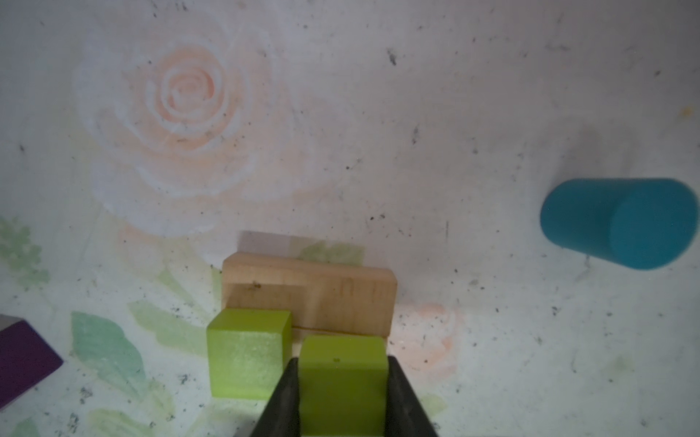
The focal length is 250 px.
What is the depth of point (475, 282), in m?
0.12
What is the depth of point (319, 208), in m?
0.11
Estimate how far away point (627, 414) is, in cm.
13.2
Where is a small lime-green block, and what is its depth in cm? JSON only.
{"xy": [249, 335], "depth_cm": 9.2}
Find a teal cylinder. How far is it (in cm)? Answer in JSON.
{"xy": [628, 222], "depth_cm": 8.2}
